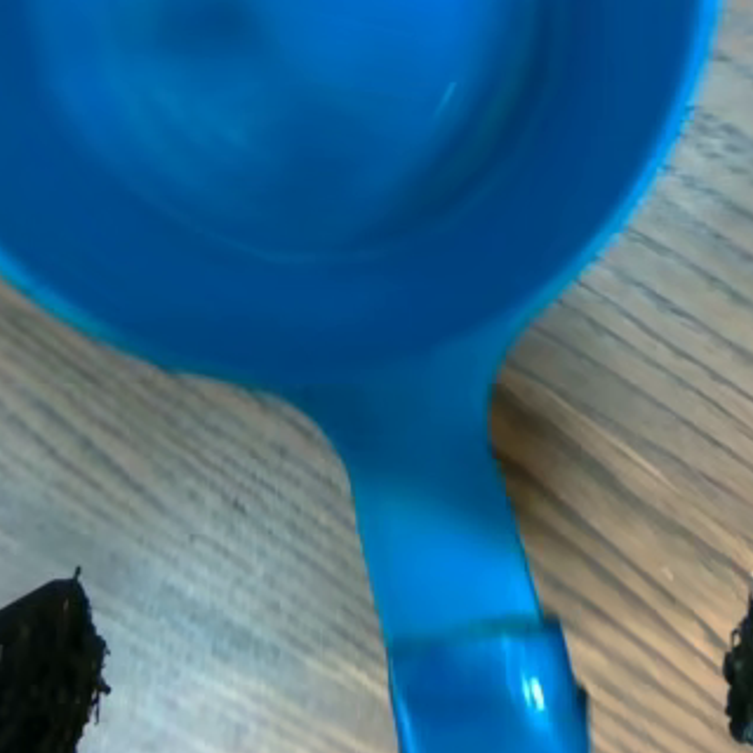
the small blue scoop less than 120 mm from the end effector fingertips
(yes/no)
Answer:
Yes.
